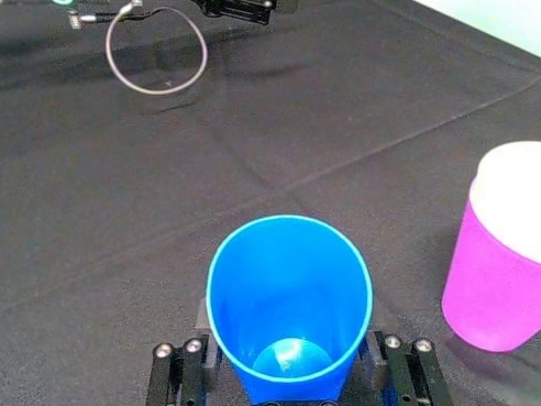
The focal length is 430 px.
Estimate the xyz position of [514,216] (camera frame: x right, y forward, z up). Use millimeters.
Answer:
(94, 169, -5)

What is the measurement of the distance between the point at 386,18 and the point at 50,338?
1.636ft

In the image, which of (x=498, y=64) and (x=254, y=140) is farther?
(x=498, y=64)

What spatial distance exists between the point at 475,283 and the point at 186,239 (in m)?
0.168

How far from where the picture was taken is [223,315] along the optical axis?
0.174m

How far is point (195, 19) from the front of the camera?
52.8cm

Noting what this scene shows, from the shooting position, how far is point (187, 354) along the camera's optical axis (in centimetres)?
15.4

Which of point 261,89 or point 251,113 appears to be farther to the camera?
point 261,89

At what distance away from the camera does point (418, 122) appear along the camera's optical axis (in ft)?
1.218

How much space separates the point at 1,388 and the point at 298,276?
15.7cm

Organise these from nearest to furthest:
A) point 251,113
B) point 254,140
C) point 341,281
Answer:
point 341,281 < point 254,140 < point 251,113

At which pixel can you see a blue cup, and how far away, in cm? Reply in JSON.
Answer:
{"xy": [289, 303], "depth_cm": 20.1}

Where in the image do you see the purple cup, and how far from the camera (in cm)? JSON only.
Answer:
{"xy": [516, 292], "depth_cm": 18.0}

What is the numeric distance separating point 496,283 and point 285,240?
0.301 feet

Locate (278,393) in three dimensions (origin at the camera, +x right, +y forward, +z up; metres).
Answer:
(0.003, 0.154, -0.068)

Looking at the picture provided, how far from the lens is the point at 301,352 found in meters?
0.215

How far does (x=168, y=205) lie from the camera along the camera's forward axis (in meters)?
0.299

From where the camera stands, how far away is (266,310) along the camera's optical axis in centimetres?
20.2

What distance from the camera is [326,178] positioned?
1.049 feet
